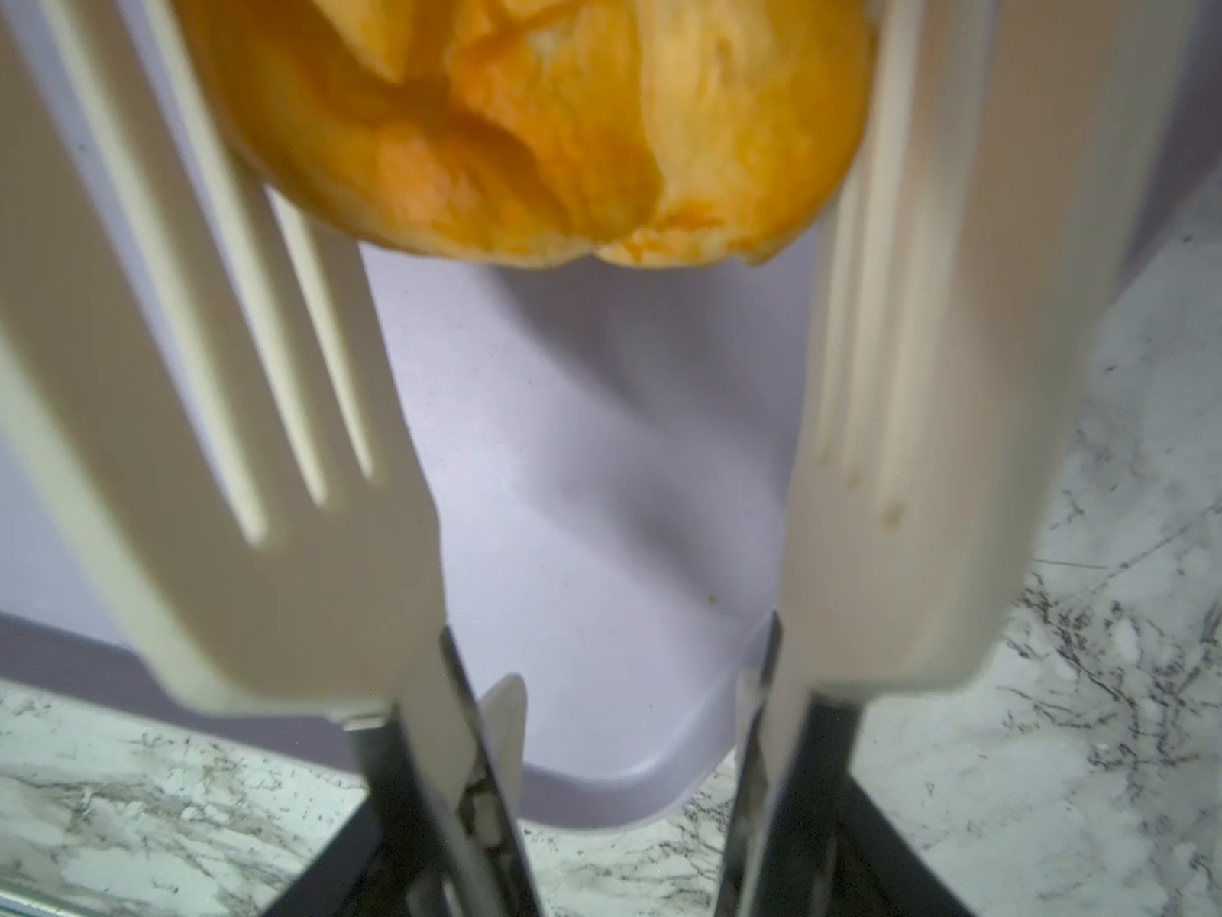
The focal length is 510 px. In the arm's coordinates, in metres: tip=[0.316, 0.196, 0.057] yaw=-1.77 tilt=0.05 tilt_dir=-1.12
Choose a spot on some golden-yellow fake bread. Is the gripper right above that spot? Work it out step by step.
Golden-yellow fake bread: pixel (509, 131)
Spot straight below the gripper: (610, 577)
Gap right in the image ≈ -0.011 m
Gap up in the image ≈ 0.090 m
Image right, in the arm's axes = (cos(yaw), sin(yaw)) = (cos(-1.77), sin(-1.77)) = (-0.198, -0.980)
Image up, in the arm's axes = (-sin(yaw), cos(yaw)) = (0.980, -0.198)
Move = gap right · image right + gap up · image up = -0.011 · (-0.198, -0.980) + 0.090 · (0.980, -0.198) = (0.090, -0.007) m
Goal = tip + move = (0.316, 0.196) + (0.090, -0.007) = (0.406, 0.189) m
Length of the move = √(0.090² + (-0.007)²) = 0.090 m
Lined up (within 0.02 m)? 0.090 ≥ 0.02, so no
